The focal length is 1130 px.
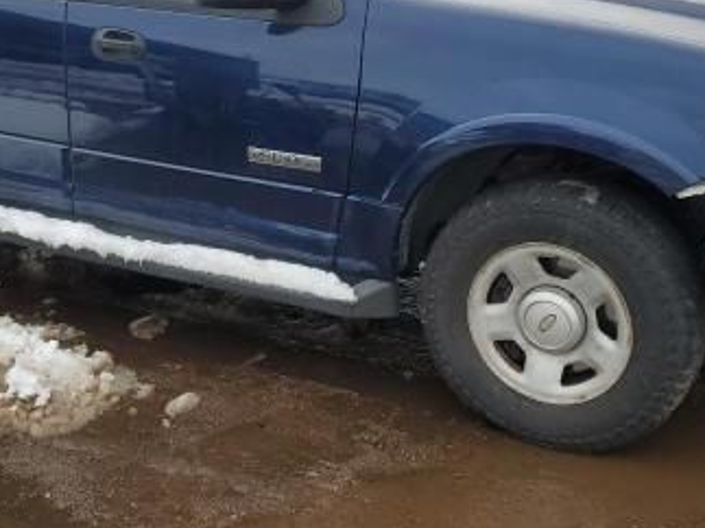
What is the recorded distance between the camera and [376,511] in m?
3.16

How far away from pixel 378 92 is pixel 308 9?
0.36m

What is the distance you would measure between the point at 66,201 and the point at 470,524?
76.8 inches

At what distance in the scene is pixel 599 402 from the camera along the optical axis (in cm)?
336

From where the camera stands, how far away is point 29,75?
4.02 meters

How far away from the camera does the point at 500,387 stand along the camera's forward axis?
348 cm

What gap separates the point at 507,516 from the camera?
10.3 ft

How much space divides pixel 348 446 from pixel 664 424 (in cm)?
98

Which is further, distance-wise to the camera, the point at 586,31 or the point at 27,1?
the point at 27,1

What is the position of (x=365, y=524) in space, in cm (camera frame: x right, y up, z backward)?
(3, -69, -309)

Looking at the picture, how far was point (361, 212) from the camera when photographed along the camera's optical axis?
3.51 m

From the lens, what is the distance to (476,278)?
340cm

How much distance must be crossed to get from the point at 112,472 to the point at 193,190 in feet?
3.24

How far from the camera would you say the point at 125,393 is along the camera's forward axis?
3.79 metres

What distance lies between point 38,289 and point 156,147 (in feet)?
4.16

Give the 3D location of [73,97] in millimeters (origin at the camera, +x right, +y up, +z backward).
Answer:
(-1000, 596, -3940)

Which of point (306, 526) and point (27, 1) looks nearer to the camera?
point (306, 526)

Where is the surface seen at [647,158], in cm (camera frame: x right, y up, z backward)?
(79, 29, -306)

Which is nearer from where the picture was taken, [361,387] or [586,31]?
[586,31]

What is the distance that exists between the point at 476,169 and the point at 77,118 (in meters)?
1.46

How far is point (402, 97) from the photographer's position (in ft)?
11.0
